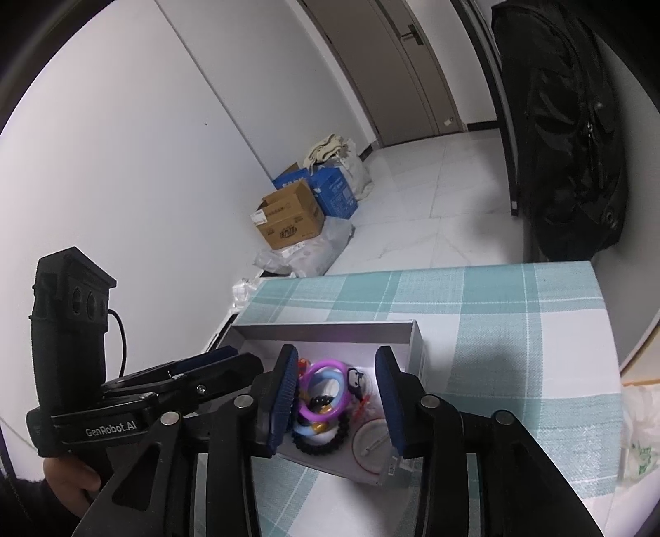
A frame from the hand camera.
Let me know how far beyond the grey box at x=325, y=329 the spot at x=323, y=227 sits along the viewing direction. 38.4 in
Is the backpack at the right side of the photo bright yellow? No, the backpack is black.
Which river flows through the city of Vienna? The Danube flows through Vienna.
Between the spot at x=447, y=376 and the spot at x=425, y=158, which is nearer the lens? the spot at x=447, y=376
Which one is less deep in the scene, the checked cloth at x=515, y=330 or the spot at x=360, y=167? the checked cloth at x=515, y=330
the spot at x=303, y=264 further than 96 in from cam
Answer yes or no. no
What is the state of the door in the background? The door is shut.
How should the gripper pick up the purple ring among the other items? Grip its rim gently and lift slowly.
